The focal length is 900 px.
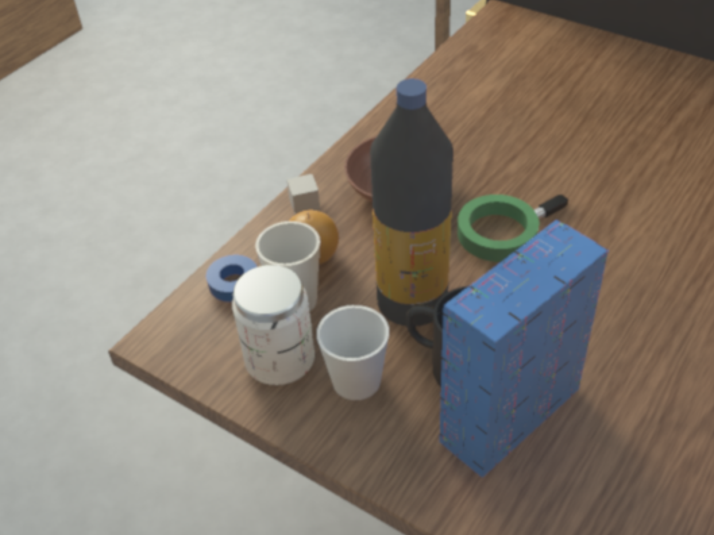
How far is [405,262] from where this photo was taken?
1004 mm

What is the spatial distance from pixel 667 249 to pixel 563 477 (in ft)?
1.244

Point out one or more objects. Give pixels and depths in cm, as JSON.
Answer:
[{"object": "jar", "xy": [273, 324], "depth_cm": 95.4}, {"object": "bottle", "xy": [410, 207], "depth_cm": 94.5}, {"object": "cup", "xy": [354, 341], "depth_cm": 102.2}, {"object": "plug", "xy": [551, 206], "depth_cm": 120.1}]

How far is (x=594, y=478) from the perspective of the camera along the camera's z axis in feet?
3.028

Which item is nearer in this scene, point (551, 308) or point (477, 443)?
point (551, 308)

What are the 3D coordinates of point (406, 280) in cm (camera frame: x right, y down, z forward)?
(5.7, 1.5, 102.4)

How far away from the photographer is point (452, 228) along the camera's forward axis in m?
1.198

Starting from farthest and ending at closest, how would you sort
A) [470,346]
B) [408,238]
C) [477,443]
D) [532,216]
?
[532,216]
[408,238]
[477,443]
[470,346]

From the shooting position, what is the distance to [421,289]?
3.398ft

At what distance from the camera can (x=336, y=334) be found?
1007mm

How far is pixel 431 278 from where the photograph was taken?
1.029 m

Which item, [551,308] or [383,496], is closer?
[551,308]

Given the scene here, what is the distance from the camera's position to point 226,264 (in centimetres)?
114.4

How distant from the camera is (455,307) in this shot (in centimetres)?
80.5

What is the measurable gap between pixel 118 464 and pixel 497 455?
1.117 meters

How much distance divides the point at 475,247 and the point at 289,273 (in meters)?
0.282

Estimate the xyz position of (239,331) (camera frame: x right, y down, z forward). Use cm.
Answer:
(-12.9, 7.0, 98.5)

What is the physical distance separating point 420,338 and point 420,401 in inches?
2.90
